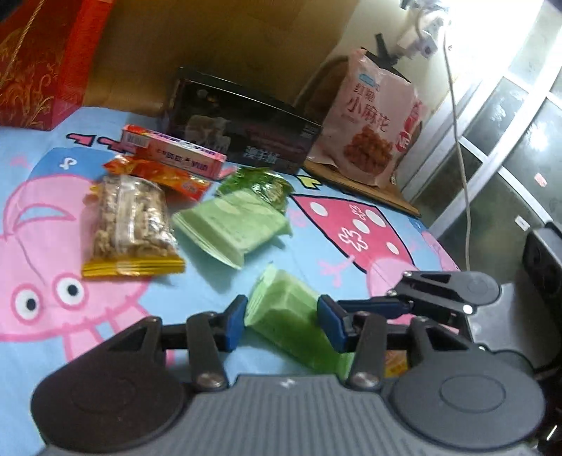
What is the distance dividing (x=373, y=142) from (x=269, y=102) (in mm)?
201

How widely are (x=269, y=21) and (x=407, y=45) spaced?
0.285 meters

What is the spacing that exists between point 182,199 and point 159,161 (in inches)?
2.35

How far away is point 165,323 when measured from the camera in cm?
12.8

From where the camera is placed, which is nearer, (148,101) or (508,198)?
(148,101)

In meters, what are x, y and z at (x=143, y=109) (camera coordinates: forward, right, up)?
(0.310, -0.213, 0.195)

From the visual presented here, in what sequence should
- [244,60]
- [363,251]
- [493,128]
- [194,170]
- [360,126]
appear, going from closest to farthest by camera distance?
[194,170], [363,251], [244,60], [360,126], [493,128]

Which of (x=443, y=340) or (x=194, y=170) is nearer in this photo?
(x=443, y=340)

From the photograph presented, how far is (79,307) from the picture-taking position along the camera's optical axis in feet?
0.341

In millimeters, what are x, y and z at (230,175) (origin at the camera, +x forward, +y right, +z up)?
(266, -59, 69)

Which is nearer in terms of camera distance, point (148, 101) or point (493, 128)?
point (148, 101)

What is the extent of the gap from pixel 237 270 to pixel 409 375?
0.145 meters

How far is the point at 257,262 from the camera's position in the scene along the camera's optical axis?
7.89 inches

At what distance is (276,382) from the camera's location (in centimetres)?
6.0

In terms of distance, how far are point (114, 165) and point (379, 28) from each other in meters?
0.513

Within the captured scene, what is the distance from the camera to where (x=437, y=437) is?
36 mm

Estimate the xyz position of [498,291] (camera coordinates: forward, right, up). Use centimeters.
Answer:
(15.0, 16.3, -3.9)

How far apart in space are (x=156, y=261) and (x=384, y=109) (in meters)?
0.458

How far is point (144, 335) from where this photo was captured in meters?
0.081

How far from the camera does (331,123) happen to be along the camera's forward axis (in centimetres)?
42.6

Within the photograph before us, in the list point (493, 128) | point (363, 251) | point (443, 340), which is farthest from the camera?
point (493, 128)

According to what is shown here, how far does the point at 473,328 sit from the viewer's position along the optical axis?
0.447 feet

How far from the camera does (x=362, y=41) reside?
37.9cm
